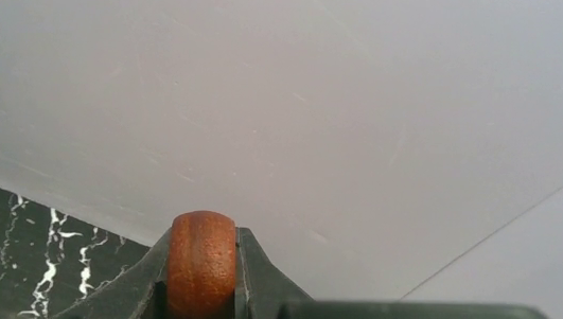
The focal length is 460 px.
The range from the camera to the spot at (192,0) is 359 mm.
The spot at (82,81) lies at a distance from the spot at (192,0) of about 118 mm.
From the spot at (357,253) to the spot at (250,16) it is 314 mm.
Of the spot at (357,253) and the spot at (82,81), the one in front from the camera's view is the spot at (82,81).
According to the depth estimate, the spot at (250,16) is 373 mm from the camera.
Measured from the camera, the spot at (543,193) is 528 mm away.
